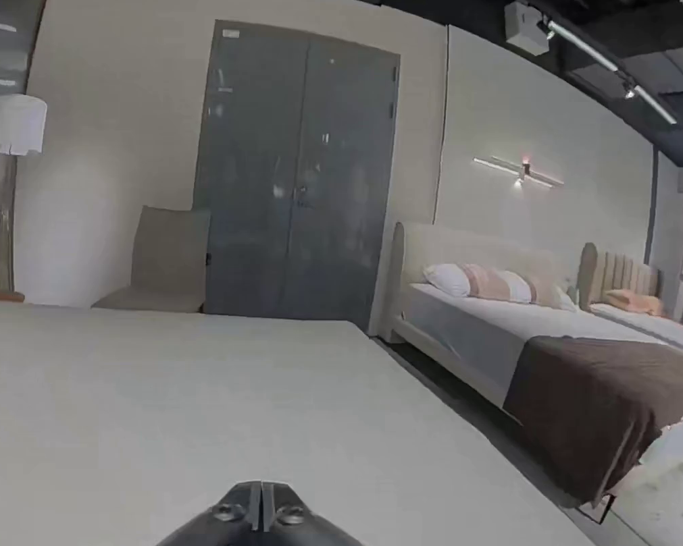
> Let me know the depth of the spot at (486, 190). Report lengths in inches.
Depth: 127.6 inches.
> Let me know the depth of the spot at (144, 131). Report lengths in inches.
Depth: 91.5 inches.
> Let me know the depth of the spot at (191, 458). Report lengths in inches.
Depth: 17.1 inches.
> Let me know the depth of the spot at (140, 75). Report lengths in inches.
Depth: 88.7 inches.
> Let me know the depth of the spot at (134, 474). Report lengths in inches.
Depth: 14.7 inches.
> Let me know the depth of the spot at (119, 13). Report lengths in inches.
Depth: 83.6 inches.
